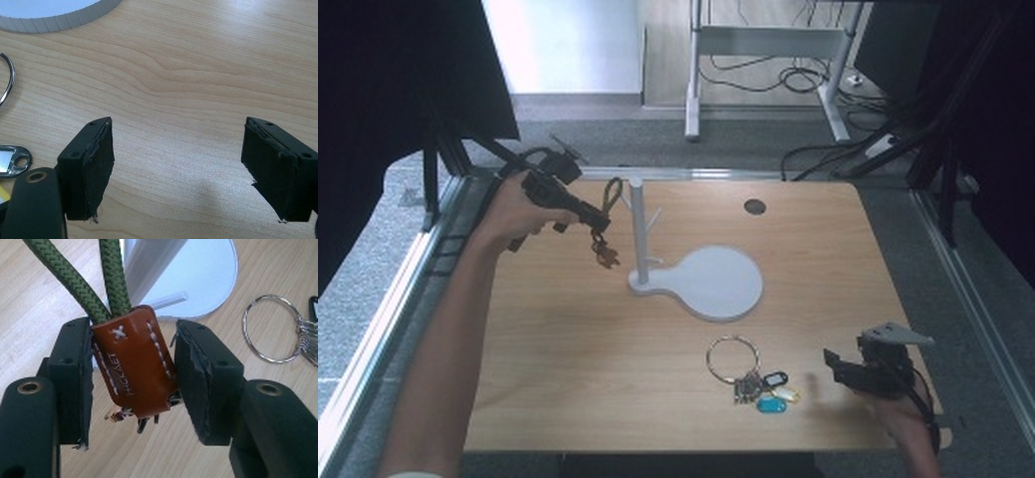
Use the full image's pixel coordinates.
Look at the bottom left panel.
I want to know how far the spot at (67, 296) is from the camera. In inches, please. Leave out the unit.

11.6

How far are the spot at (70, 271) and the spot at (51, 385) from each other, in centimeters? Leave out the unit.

4.5

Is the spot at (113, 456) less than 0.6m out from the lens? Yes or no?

yes

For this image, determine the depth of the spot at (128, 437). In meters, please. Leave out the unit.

0.292

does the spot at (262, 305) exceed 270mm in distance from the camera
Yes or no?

yes

